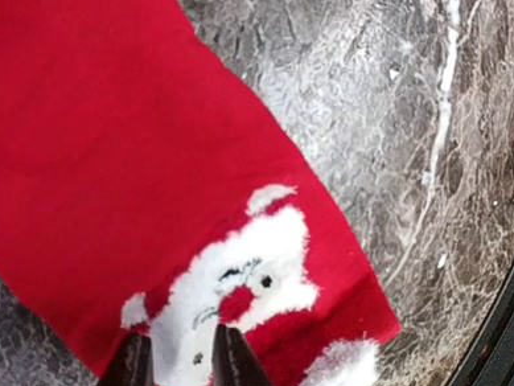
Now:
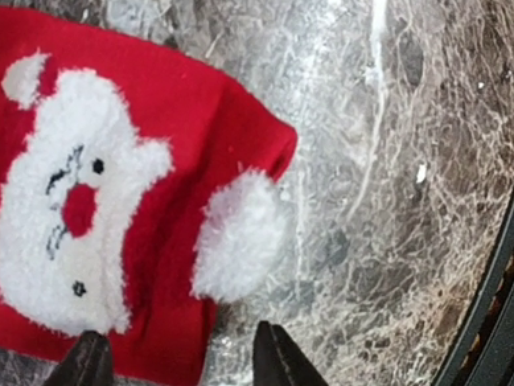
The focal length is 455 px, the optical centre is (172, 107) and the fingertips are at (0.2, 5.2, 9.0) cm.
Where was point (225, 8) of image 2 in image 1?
[344, 102]
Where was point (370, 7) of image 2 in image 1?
[437, 126]
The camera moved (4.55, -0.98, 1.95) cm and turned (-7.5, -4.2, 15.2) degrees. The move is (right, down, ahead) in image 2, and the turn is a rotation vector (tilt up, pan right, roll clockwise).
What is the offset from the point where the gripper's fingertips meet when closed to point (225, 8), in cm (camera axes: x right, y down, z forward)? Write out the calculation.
Match in image 1: (344, 102)
Lens distortion: small
Without the rotation = (344, 102) rotated by (7.5, 4.2, -15.2) degrees = (370, -10)
Shift in x = 370 - 225 = 145 px
Pixels from centre = 370 - 172 = 198 px
Depth = (focal length * move right - pixels from centre * move ahead) / shift = (455 * 4.55 - 198 * 1.95) / 145 = (2070.25 - 386.1) / 145 = 1684.15 / 145 = 11.6 cm
Right of the camera = (x - centre x) * depth / focal length = (225 - 172) * 11.6 / 455 = 1.4 cm
Down from the camera = (y - centre y) * depth / focal length = (8 - 107) * 11.6 / 455 = -2.5 cm
Offset = (right, down, depth) - fingertips = (1.4, -2.5, 11.6) - (0.2, 5.2, 9.0) = (1.2, -7.7, 2.6) cm
Would the fingertips close on that exact spot? no
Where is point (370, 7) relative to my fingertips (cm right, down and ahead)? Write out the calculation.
Match in image 1: (437, 126)
Lens distortion: too large to triangulate
Depth: about 11.2 cm
Right of the camera: about 5.3 cm
Down from the camera: about -2.7 cm
Offset = (right, down, depth) - fingertips = (5.3, -2.7, 11.2) - (0.2, 5.2, 9.0) = (5.1, -7.9, 2.2) cm
Would the fingertips close on that exact spot? no
